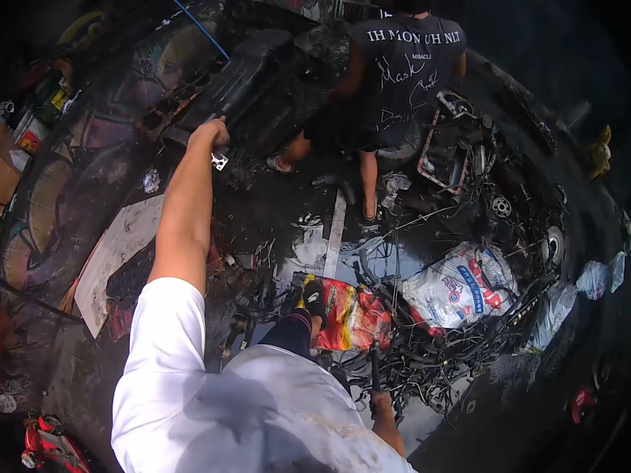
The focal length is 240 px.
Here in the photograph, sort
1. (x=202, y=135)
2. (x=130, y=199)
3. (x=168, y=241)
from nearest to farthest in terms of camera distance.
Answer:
1. (x=168, y=241)
2. (x=202, y=135)
3. (x=130, y=199)

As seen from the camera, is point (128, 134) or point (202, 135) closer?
point (202, 135)

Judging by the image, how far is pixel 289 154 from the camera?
58.83 inches

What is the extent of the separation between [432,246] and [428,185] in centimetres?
45.7

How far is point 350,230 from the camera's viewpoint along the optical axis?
5.527 ft

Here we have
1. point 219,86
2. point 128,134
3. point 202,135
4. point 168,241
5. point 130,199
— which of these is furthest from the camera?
point 130,199

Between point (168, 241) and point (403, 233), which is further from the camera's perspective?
point (403, 233)

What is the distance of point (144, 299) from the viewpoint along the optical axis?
20.5 centimetres

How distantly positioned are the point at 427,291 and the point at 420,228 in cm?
56.8

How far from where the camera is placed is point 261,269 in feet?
5.162

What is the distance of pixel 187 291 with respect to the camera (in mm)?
222

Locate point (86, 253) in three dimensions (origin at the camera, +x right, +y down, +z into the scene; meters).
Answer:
(-2.368, 0.156, 1.658)

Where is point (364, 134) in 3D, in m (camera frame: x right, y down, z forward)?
(0.210, -0.425, 0.933)

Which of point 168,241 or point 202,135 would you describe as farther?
point 202,135

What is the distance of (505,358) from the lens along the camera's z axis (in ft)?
4.393

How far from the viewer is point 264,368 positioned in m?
0.369

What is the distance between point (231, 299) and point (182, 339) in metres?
1.446

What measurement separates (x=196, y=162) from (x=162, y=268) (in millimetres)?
178

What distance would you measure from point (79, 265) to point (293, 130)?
2.639m

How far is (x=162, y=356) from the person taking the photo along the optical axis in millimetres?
158

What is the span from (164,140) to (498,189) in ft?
8.768

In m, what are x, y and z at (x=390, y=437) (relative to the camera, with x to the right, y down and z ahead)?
(0.192, 0.476, 0.408)

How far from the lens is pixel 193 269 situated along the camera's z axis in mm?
247
